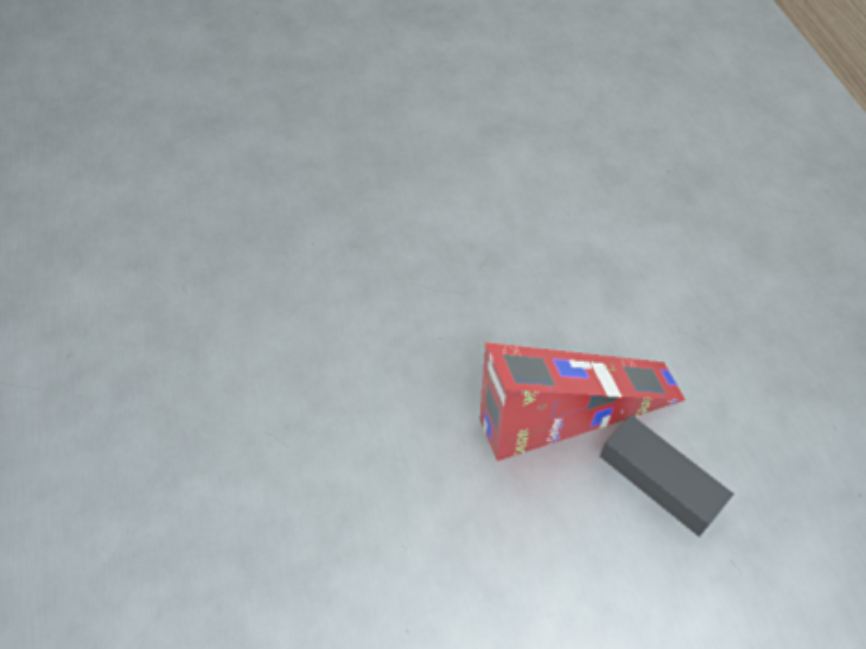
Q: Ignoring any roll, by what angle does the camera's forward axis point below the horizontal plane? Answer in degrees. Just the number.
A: 56
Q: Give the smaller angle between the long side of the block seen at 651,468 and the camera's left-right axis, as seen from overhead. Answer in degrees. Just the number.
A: 45
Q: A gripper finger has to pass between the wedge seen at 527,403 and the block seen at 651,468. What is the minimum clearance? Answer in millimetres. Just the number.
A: 8
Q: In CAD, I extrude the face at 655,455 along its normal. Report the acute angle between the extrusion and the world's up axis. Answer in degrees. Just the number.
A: 0
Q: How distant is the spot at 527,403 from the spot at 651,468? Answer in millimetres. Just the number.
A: 118
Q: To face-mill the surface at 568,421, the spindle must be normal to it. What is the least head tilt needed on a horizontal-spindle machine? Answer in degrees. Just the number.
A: 0
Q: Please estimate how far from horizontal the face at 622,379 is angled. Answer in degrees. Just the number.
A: 34
